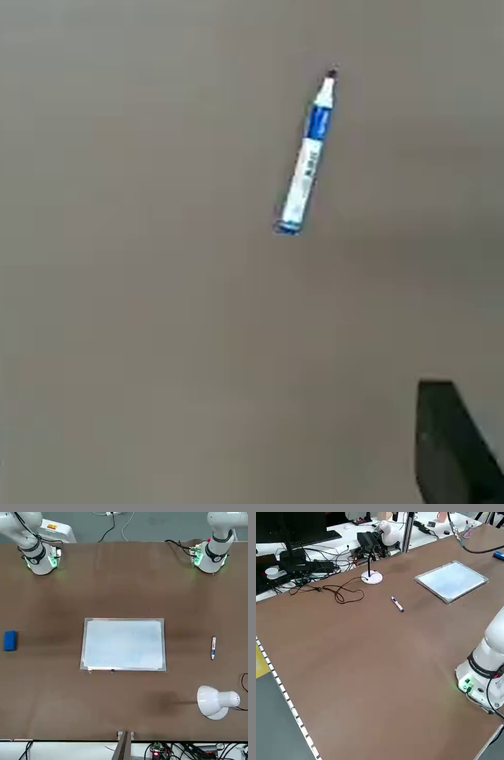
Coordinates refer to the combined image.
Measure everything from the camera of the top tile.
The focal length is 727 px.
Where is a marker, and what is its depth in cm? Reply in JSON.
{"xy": [308, 159], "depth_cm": 58.7}
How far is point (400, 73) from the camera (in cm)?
58.7
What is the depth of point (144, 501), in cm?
64.4
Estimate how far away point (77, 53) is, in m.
0.594
